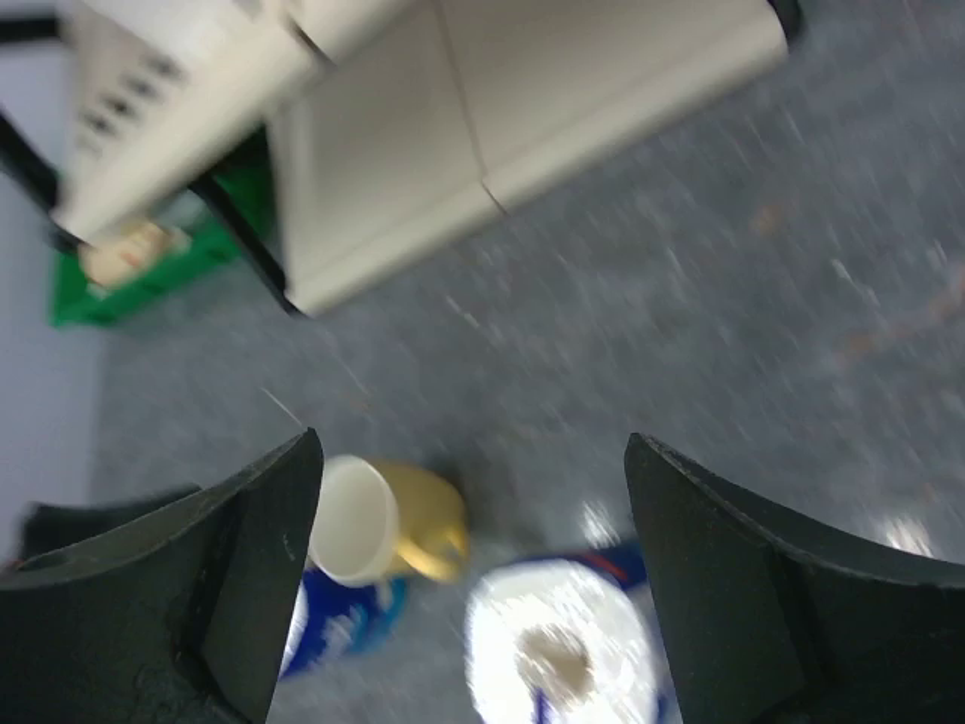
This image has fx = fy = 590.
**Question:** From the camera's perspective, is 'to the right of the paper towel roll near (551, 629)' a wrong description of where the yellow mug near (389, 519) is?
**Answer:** Yes.

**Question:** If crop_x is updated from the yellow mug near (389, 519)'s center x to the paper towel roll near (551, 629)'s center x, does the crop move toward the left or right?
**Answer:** Right.

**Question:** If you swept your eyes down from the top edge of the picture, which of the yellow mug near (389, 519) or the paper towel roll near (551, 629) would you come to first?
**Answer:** The yellow mug.

